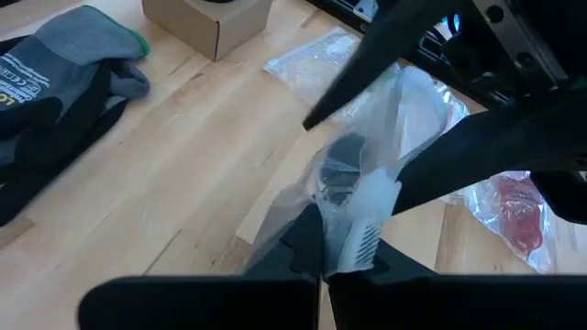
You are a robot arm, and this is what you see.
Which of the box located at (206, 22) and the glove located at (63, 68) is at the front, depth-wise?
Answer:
That's the glove.
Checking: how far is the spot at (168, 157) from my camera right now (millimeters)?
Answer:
Estimated at 262 millimeters.
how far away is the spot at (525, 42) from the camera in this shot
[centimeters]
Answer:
Depth: 10.5 centimeters.
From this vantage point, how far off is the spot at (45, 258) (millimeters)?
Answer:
Roughly 199 millimeters from the viewpoint.
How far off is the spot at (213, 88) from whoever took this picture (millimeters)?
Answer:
Looks like 318 millimeters.
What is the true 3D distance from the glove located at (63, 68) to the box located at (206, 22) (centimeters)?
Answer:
It comes to 13.7 centimeters.
